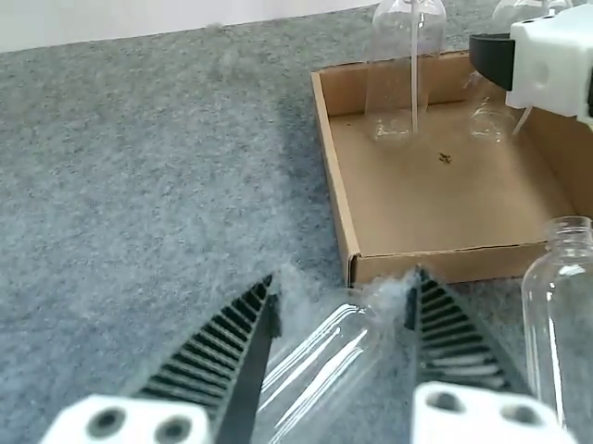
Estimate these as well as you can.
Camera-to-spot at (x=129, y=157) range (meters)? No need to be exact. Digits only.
0.31
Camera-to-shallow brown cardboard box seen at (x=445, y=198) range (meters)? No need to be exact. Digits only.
0.27
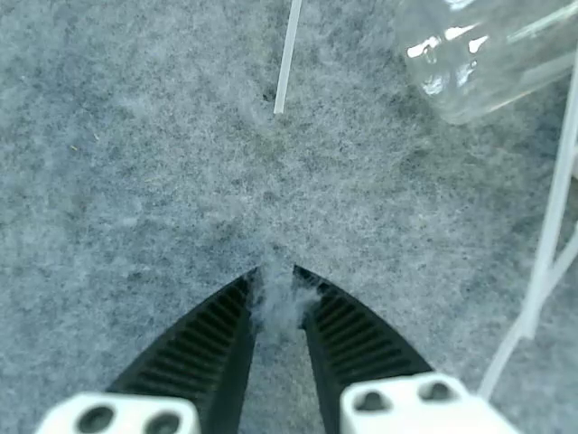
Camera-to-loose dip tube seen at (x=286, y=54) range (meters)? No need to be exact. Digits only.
0.14
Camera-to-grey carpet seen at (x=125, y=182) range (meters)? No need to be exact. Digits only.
0.14
